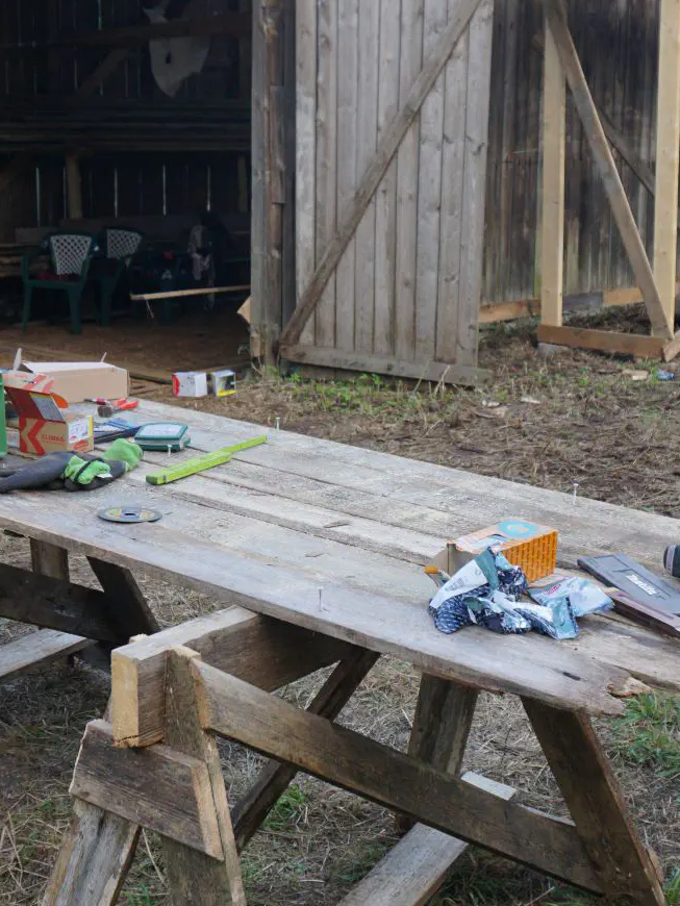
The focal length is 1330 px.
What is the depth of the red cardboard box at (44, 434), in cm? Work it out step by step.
Endpoints: (6, 438), (93, 432)
True span ~ 22.8 cm
Apparent span = sqrt((93 - 6)**2 + (438 - 432)**2) = 87 px
Distance = focal length * true span / apparent span = 1330 * 22.8 / 87 = 348.6 cm
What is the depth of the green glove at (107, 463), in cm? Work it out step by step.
Endpoints: (63, 481), (142, 450)
True span ~ 21.0 cm
Apparent span = sqrt((142 - 63)**2 + (481 - 450)**2) = 85 px
Distance = focal length * true span / apparent span = 1330 * 21.0 / 85 = 328.6 cm
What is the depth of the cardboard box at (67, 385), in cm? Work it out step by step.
Endpoints: (19, 371), (127, 371)
True span ~ 31.1 cm
Apparent span = 127 - 19 = 108 px
Distance = focal length * true span / apparent span = 1330 * 31.1 / 108 = 383.0 cm
